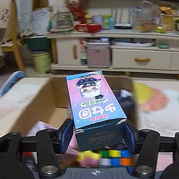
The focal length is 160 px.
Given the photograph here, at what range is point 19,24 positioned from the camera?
1.294 m

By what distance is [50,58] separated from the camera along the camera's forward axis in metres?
1.633

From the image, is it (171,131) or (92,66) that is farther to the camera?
(92,66)

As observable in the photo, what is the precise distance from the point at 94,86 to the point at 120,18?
154.3 centimetres

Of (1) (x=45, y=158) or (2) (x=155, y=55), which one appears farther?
(2) (x=155, y=55)

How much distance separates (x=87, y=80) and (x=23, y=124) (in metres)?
0.187

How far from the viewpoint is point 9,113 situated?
1.428 feet

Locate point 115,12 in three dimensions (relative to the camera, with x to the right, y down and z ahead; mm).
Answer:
(249, -772, 1469)

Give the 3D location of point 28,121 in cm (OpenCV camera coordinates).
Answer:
(-12.0, 6.3, 29.8)

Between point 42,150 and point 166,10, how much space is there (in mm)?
1633

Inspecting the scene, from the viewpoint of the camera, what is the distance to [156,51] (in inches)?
49.81

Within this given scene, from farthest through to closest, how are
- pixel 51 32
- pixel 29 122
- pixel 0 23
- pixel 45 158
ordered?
1. pixel 51 32
2. pixel 0 23
3. pixel 29 122
4. pixel 45 158

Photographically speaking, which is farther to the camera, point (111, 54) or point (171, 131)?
point (111, 54)

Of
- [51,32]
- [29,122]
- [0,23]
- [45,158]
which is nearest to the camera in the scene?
[45,158]

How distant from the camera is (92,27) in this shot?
130.0 cm

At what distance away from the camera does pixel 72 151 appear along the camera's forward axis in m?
0.256

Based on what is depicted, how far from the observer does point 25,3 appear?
133.9 cm

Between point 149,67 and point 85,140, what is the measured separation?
1355mm

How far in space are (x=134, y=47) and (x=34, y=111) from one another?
1174mm

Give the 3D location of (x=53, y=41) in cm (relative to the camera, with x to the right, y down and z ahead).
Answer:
(-34.6, -45.4, 146.5)

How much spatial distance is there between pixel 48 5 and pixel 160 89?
5.089 feet

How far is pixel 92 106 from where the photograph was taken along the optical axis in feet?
0.442

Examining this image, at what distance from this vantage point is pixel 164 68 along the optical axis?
4.337 ft
